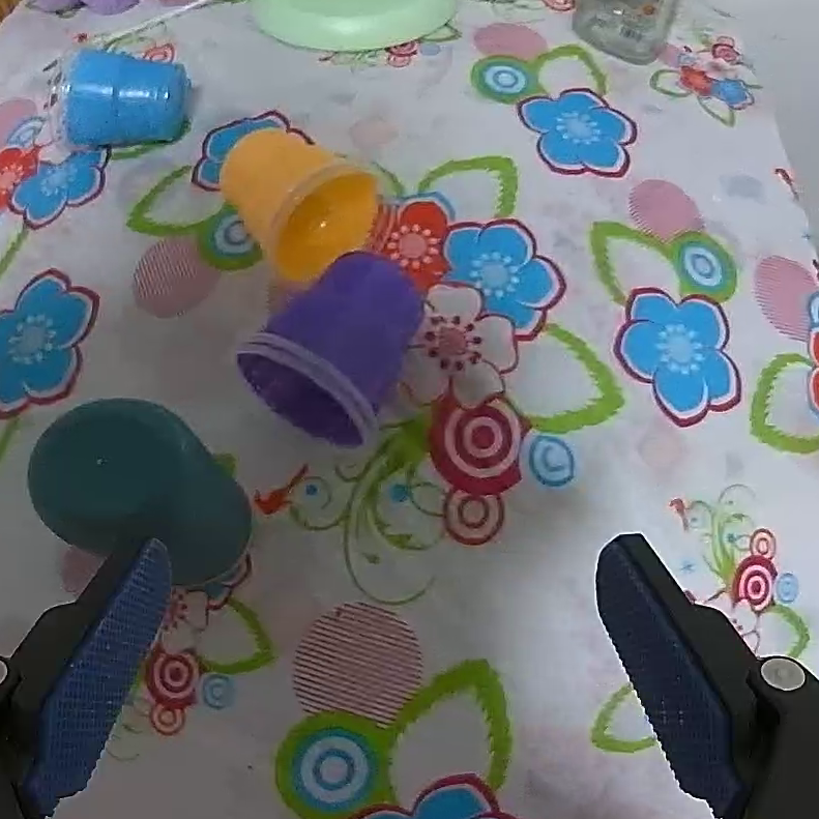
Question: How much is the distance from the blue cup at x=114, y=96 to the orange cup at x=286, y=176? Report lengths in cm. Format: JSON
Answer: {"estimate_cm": 15.8}

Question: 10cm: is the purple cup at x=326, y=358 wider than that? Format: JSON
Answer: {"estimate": false}

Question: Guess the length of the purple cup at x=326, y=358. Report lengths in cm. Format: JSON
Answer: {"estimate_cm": 9.2}

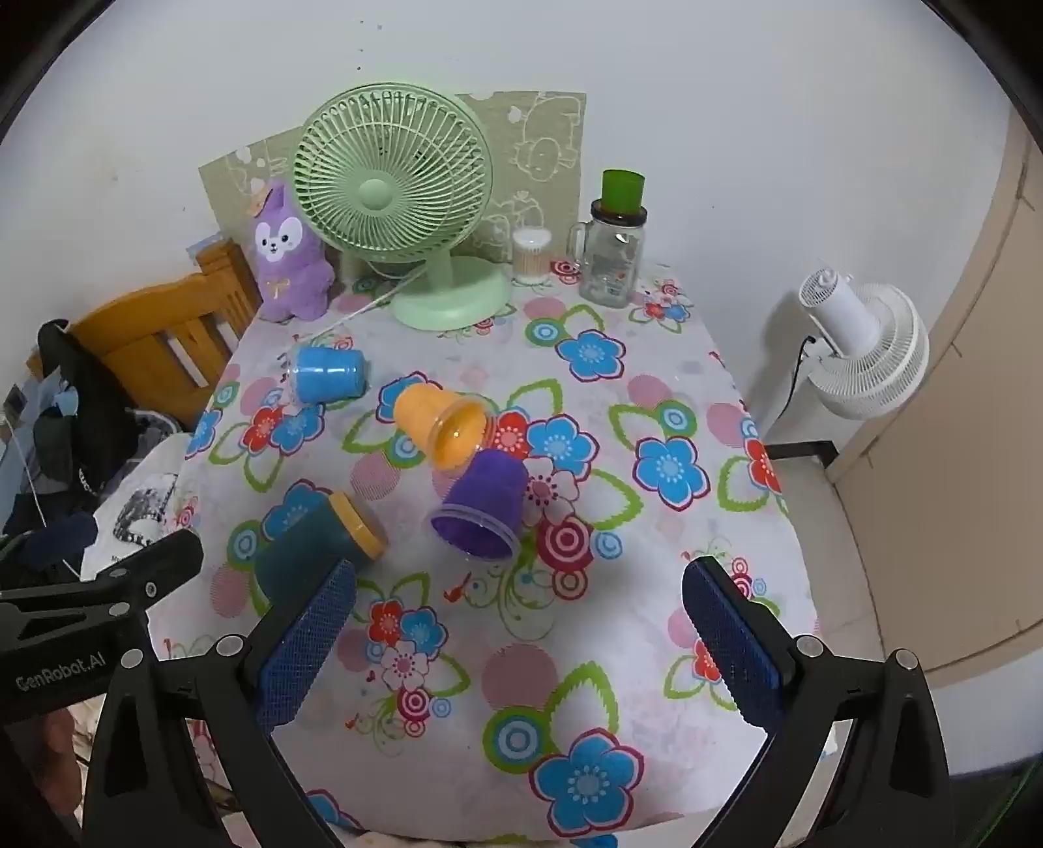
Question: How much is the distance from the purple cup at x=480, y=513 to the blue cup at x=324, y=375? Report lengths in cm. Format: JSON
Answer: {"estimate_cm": 25.5}

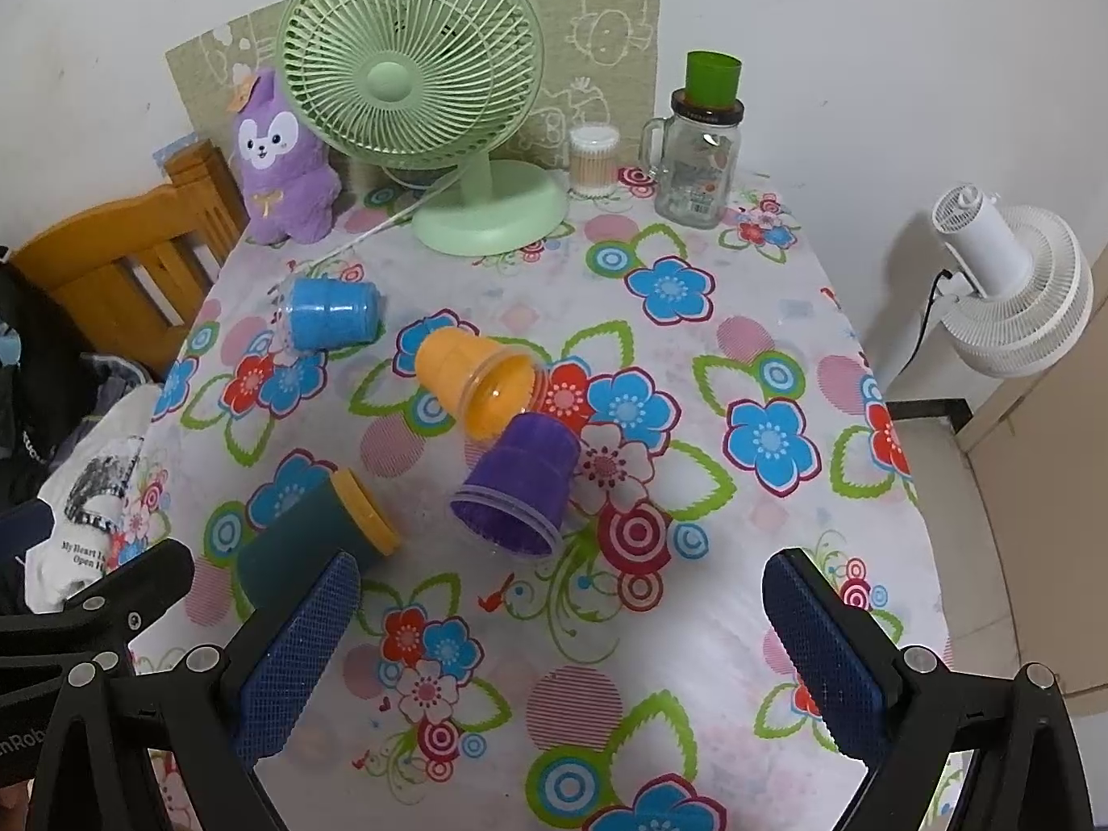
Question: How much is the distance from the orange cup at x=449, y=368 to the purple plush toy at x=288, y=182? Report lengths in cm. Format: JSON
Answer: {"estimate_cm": 35.0}

